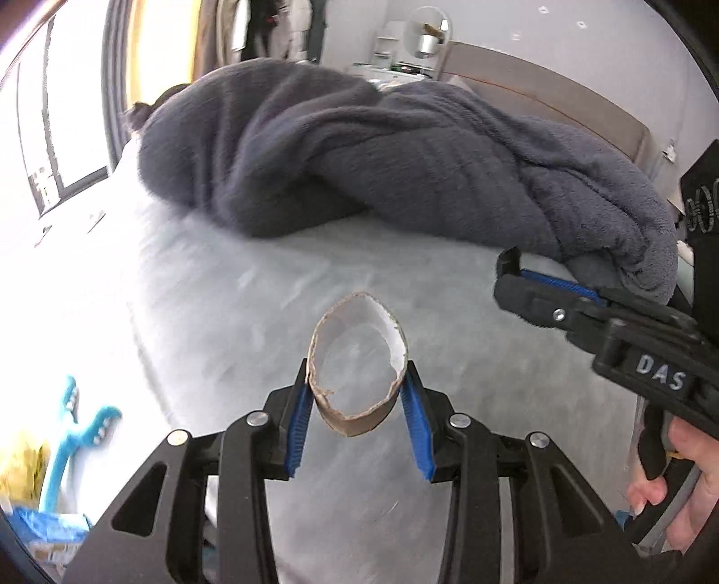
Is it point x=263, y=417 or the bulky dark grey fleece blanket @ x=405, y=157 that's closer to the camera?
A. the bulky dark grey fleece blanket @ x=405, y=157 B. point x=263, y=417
B
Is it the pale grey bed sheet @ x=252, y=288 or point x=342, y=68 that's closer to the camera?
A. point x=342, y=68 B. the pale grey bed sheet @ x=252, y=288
B
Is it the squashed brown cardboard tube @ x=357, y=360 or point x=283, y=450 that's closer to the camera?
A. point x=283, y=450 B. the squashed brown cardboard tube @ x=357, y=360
A
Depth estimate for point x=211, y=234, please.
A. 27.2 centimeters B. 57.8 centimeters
A
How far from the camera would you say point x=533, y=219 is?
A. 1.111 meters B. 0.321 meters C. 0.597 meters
B
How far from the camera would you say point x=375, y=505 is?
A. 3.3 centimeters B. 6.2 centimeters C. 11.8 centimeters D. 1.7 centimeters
C
